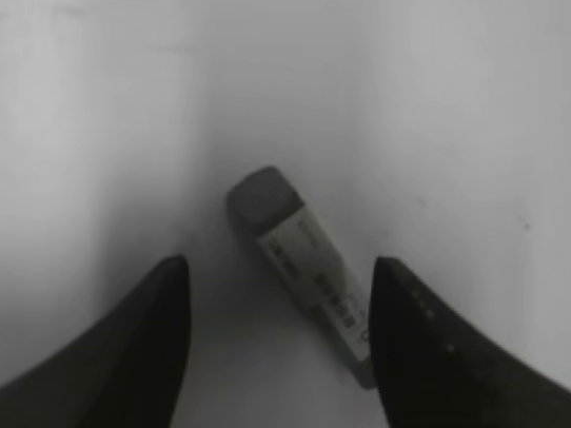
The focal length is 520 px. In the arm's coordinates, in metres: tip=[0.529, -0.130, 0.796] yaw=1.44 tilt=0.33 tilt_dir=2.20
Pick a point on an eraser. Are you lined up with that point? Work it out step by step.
Eraser: pixel (302, 271)
Going straight down, the gripper lands at: (259, 273)
Offset right in the image ≈ 0.009 m
Offset up in the image ≈ 0.004 m
Image right, in the arm's axes = (cos(yaw), sin(yaw)) = (cos(1.44), sin(1.44)) = (0.130, 0.991)
Image up, in the arm's axes = (-sin(yaw), cos(yaw)) = (-0.991, 0.130)
Move = offset right × image right + offset up × image up = 0.009 × (0.130, 0.991) + 0.004 × (-0.991, 0.130) = (-0.003, 0.009) m
Goal = tip + move = (0.529, -0.130) + (-0.003, 0.009) = (0.526, -0.121) m
Length of the move = √((-0.003)² + 0.009²) = 0.009 m
Lined up (within 0.02 m)? 0.009 < 0.02, so yes
